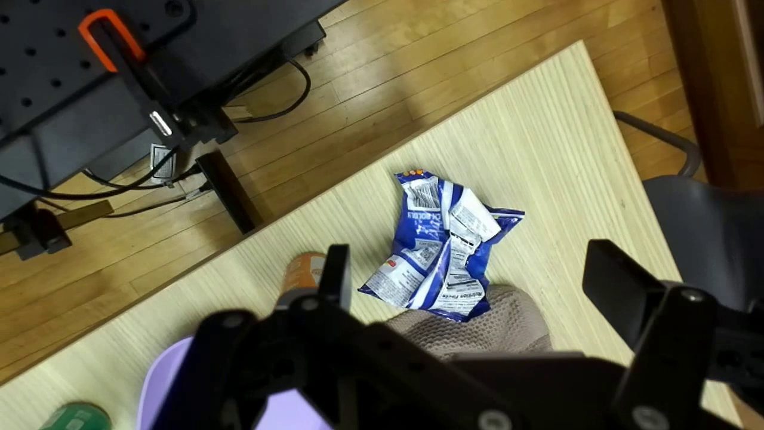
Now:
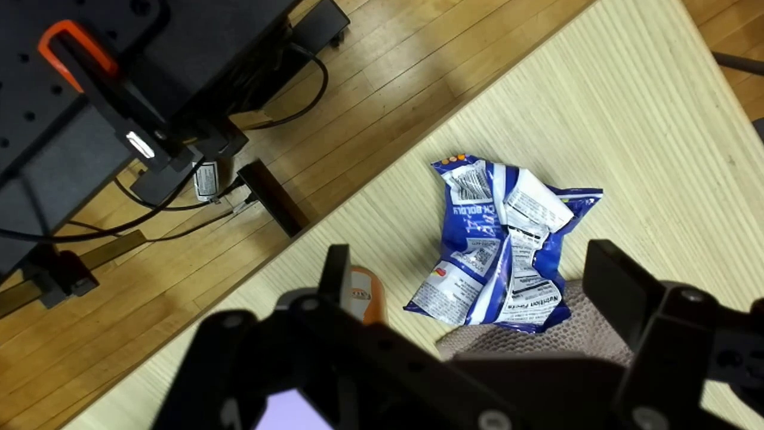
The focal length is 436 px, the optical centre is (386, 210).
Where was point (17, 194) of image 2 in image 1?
[24, 150]
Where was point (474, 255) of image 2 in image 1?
[420, 253]
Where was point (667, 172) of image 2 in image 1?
[575, 206]
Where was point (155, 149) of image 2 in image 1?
[173, 128]
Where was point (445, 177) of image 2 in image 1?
[404, 186]
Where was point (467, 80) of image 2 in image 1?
[425, 106]
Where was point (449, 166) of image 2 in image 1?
[408, 178]
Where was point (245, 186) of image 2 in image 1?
[201, 174]
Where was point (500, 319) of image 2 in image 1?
[435, 305]
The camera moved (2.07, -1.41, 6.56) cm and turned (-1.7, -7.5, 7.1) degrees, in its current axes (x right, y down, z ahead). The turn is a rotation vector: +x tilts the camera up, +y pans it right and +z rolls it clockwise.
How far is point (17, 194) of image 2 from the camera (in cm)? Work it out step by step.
Match in image 1: (24, 150)
Lens distortion: small
With the camera's turn undone = (24, 150) rotated by (1.7, 7.5, -7.1) degrees = (106, 181)
Parallax in x = 106 − 17 = 89 px
Pixels from centre = 106 − 386 = -280 px
Depth = (focal length × move right − pixels from centre × move ahead) / parallax = (436 × 2.07 − (-280) × 6.56) / 89 = (902.52 − (-1836.8)) / 89 = 2739.32 / 89 = 30.8 cm
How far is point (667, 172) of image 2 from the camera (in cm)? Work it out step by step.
Match in image 1: (575, 206)
Lens distortion: small
With the camera's turn undone = (575, 206) rotated by (1.7, 7.5, -7.1) degrees = (645, 164)
Parallax in x = 645 − 667 = -22 px
Pixels from centre = 645 − 386 = 259 px
Depth = (focal length × move right − pixels from centre × move ahead) / parallax = (436 × 2.07 − 259 × 6.56) / (-22) = (902.52 − 1699.04) / (-22) = -796.52 / (-22) = 36.2 cm
